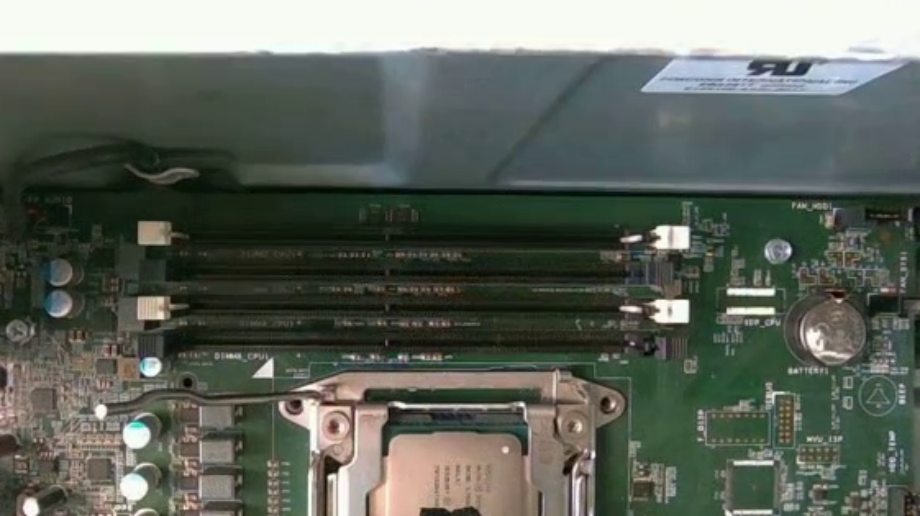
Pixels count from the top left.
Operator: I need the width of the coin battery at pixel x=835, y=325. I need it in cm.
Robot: Approximately 2.0 centimeters.
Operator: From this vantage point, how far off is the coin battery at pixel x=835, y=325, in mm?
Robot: Depth: 191 millimeters.
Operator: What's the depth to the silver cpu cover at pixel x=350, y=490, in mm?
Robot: About 185 millimeters.
